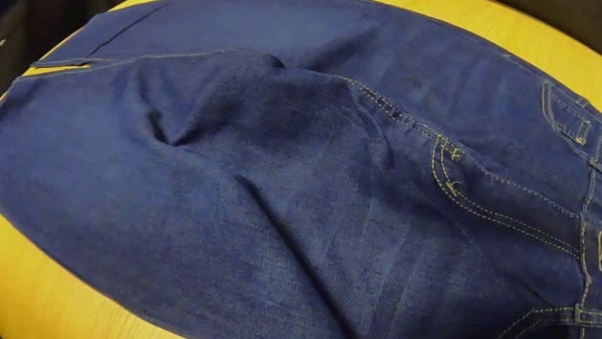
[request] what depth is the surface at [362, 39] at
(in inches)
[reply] about 9.4 inches
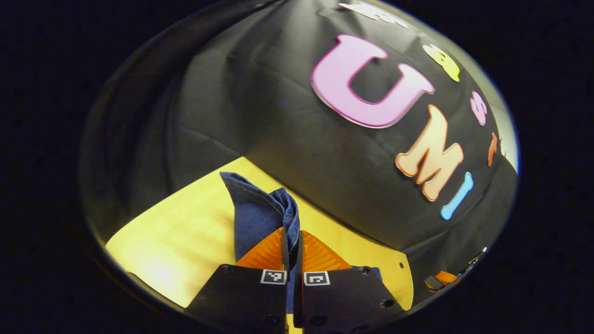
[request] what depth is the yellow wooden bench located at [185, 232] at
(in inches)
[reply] about 7.9 inches
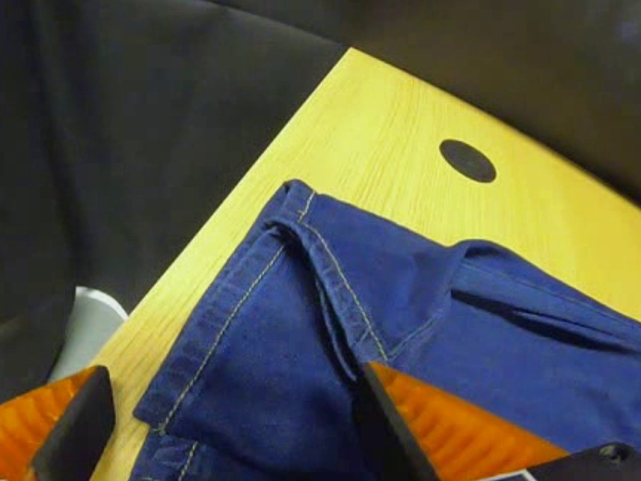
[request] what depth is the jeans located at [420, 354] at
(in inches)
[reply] about 8.0 inches
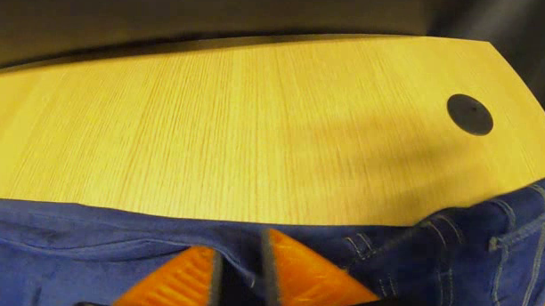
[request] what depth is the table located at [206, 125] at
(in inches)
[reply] about 9.7 inches
